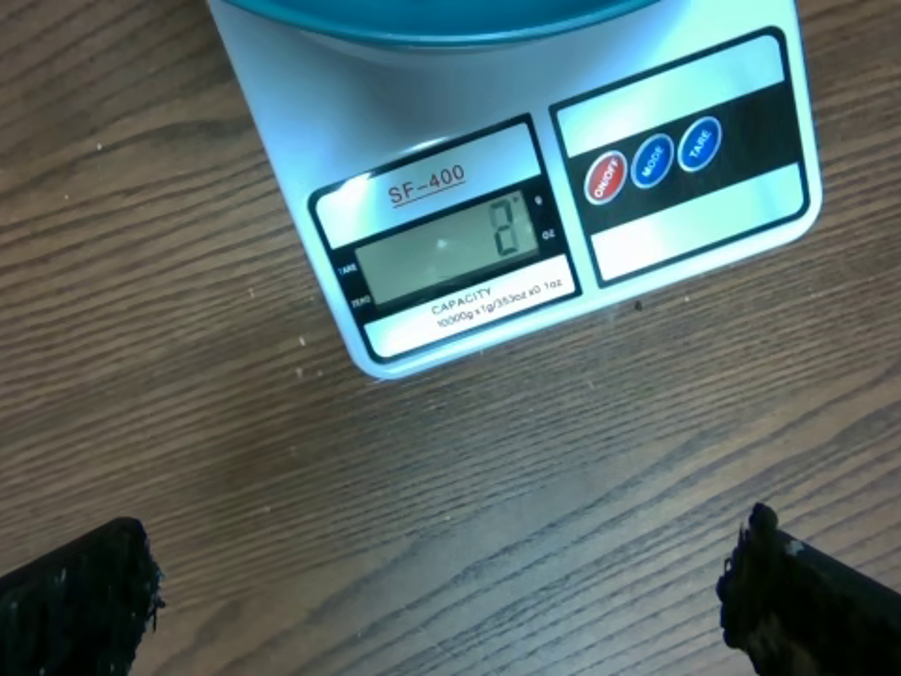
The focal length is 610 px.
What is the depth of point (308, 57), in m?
0.164
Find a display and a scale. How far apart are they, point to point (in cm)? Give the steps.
Display: at (477, 241), depth ≈ 18.1 cm
Scale: at (522, 179), depth ≈ 17.7 cm
Offset across the image ≈ 2.2 cm
Depth offset = 18.1 − 17.7 = 0.4 cm
Distance = √(offset across the image² + depth offset²) = √(2.2² + 0.4²) = 2.2 cm
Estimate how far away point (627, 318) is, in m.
0.205
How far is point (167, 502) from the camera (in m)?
0.213
